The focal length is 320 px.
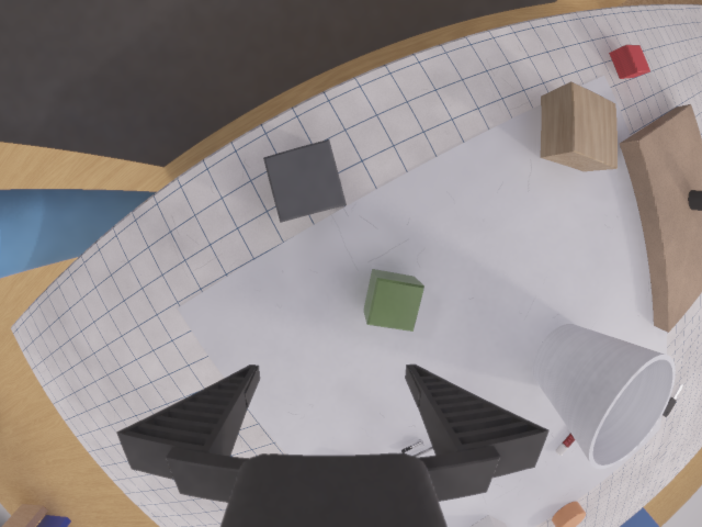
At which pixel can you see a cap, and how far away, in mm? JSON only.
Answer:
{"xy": [692, 201], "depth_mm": 167}

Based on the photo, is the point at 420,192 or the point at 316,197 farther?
the point at 420,192

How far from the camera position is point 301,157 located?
0.488 ft

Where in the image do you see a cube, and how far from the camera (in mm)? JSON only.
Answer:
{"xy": [393, 300], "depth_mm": 170}

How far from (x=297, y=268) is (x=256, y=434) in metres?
0.135

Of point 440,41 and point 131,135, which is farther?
point 440,41

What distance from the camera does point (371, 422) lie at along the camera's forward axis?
0.702 ft

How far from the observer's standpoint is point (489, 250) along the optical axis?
0.195m

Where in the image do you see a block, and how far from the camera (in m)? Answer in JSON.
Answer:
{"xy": [304, 180], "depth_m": 0.151}

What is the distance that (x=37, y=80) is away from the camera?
20.6 centimetres

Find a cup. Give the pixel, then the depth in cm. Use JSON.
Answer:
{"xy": [596, 383], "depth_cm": 13.7}

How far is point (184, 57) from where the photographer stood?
38.0cm

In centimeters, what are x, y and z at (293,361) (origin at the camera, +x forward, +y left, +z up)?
(20.3, 3.8, -6.5)

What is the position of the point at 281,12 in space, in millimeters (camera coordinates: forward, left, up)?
(395, 106, 402)

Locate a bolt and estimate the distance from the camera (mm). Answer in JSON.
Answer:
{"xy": [414, 446], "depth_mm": 215}

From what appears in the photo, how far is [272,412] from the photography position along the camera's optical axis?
210 millimetres

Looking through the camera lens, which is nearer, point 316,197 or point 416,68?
point 316,197

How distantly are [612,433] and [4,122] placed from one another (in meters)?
0.706

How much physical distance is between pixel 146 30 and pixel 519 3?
0.993 metres

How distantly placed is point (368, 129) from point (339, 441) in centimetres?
21.8

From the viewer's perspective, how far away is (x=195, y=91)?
49.7cm

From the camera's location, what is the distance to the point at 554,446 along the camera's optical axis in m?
0.233
